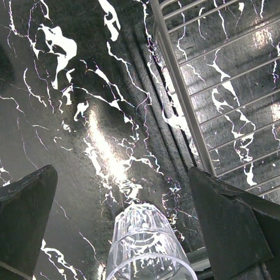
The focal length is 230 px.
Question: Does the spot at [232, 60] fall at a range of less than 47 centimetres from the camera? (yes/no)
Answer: yes

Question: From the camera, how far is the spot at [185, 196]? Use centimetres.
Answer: That's 27.5 centimetres.

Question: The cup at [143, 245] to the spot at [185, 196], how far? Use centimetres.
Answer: The distance is about 9.3 centimetres.

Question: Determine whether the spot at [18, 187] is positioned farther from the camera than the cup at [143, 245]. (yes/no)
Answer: no

